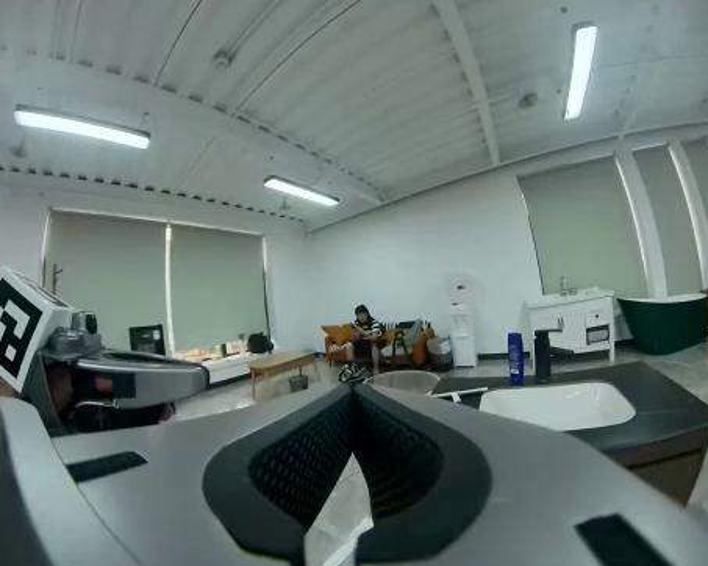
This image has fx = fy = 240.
Query: In this picture, how far from the camera is point (299, 235)?
1: 40.2 m
2: 9.5 m
3: 19.6 m
4: 4.6 m
Result: 4
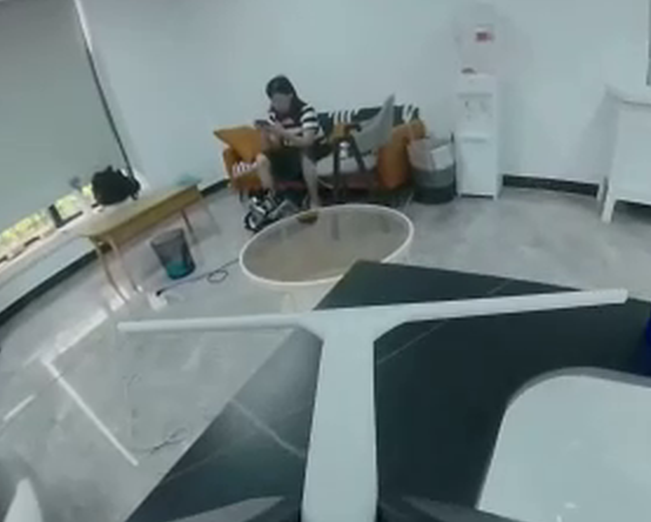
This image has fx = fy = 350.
Query: In this picture, how far from the camera is point (217, 473)? [metres] Round it.
Result: 0.2 m
